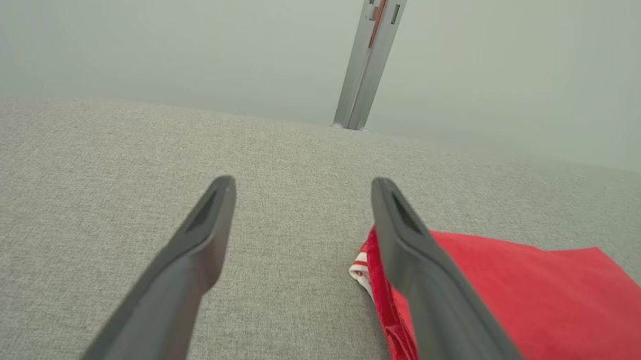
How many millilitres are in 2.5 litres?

2500 millilitres.

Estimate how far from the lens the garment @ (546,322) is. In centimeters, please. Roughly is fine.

22

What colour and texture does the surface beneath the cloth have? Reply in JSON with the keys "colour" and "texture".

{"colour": "grey", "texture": "speckled"}

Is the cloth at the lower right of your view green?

No, it's red.

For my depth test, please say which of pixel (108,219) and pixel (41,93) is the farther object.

pixel (41,93)

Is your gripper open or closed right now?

Open.

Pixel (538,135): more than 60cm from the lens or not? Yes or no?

yes

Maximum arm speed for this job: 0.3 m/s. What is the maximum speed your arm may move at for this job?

0.3 m/s.

